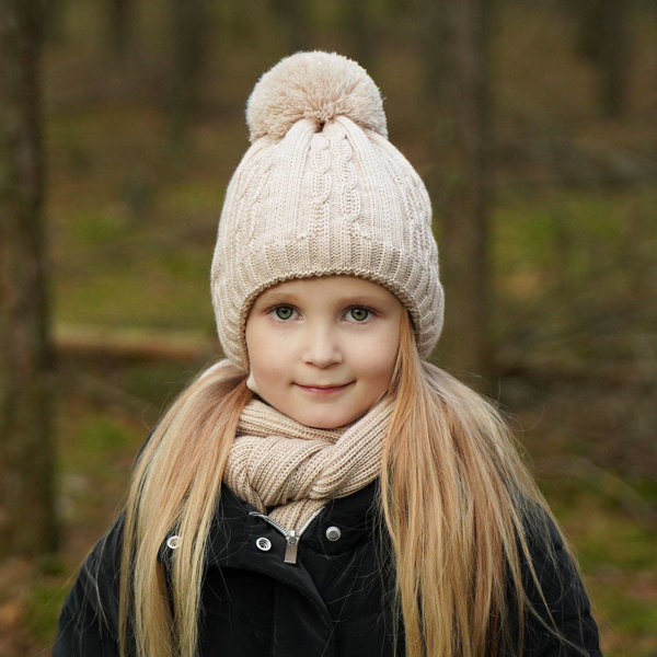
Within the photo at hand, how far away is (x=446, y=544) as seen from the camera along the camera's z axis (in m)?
2.00

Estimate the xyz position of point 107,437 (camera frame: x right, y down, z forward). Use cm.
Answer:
(-157, 78, 623)

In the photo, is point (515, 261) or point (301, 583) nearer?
point (301, 583)

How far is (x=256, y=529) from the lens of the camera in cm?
199

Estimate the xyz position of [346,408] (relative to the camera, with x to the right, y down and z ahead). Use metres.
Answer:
(0.04, 0.19, 2.05)

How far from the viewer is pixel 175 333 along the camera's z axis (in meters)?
7.80

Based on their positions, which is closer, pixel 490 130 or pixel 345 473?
pixel 345 473

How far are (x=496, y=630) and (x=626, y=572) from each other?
2.93 m

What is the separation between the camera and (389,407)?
207 centimetres

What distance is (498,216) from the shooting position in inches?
471

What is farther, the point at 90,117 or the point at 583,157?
the point at 90,117

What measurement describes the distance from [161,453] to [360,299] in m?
0.65

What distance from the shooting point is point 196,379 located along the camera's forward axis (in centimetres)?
239

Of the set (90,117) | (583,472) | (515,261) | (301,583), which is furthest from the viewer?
(90,117)

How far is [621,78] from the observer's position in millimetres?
18297

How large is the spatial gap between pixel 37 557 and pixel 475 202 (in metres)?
3.28

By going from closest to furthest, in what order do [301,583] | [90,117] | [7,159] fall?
[301,583], [7,159], [90,117]

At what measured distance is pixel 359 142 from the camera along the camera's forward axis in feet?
6.79

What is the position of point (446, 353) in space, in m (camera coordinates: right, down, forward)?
(0.77, 0.16, 5.69)

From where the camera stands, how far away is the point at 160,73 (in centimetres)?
2120

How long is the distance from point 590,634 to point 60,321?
7123 millimetres

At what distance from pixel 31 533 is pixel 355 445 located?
2844 mm

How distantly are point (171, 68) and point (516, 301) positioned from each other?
15.4 m
